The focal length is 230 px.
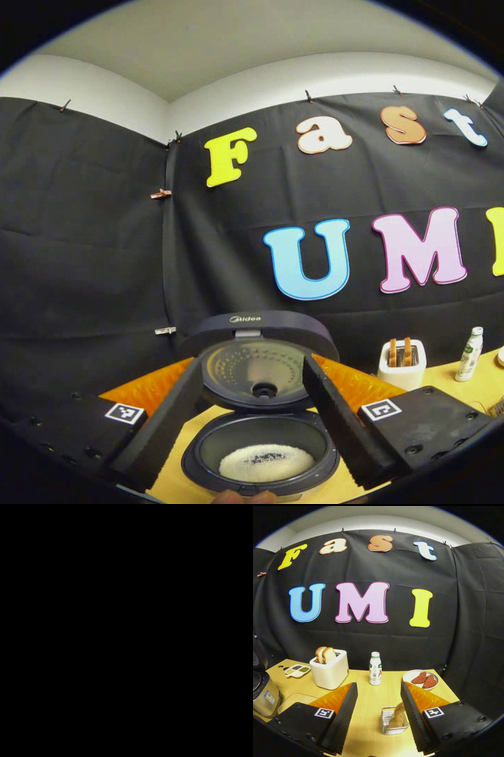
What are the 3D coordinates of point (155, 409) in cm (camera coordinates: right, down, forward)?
(-4.5, 8.3, 7.1)

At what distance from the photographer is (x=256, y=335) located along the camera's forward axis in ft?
0.84

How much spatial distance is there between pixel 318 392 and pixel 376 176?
881mm

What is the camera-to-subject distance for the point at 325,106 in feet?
2.76

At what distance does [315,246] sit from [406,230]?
1.176 ft

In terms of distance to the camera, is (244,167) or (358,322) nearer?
(358,322)

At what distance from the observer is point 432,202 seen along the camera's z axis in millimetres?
613

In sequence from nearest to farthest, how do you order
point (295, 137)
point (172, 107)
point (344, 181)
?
point (344, 181) < point (295, 137) < point (172, 107)

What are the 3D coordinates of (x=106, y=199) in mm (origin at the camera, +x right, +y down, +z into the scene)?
(-627, -258, 791)

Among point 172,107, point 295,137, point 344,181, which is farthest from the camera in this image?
point 172,107

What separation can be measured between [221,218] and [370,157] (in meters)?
0.70

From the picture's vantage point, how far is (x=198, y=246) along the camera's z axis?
977 mm

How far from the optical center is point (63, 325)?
0.52 metres

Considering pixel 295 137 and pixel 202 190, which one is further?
pixel 202 190

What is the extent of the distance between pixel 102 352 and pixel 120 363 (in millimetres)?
94

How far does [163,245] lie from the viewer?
1040 millimetres

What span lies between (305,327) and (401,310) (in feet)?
2.08

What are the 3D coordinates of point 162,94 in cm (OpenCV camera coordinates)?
(-72.8, -148.1, 129.7)

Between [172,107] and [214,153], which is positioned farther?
[172,107]

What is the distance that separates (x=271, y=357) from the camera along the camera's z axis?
0.30 metres

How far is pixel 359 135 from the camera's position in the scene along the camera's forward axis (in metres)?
0.76

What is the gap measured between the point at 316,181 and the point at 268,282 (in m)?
0.49

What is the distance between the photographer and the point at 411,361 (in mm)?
403
